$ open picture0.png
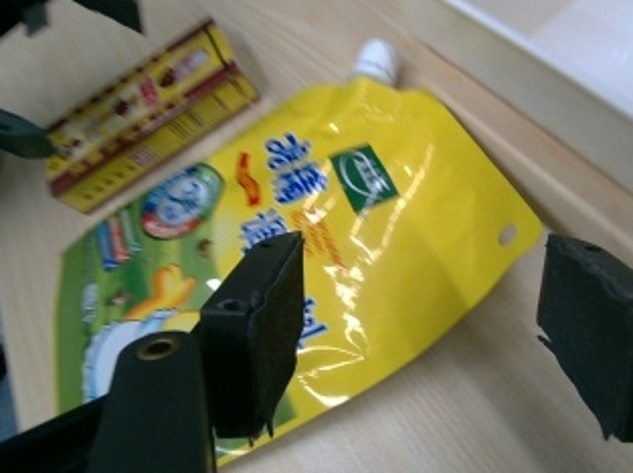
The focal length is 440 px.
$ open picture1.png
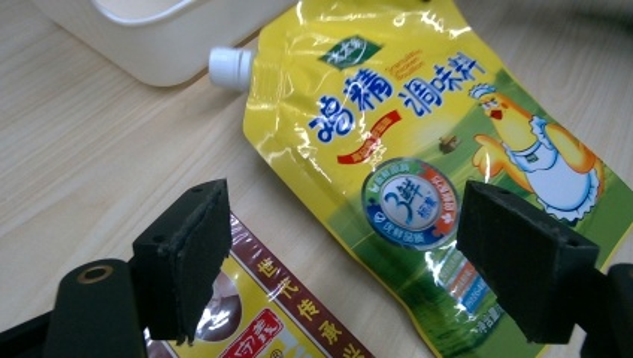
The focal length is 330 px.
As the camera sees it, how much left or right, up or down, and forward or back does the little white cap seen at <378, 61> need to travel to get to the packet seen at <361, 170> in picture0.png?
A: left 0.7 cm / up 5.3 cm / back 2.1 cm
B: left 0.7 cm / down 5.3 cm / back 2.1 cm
B
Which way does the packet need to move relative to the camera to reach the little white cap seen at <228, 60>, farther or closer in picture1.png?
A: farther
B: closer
A
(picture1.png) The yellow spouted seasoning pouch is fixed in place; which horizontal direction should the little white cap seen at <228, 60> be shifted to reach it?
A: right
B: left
A
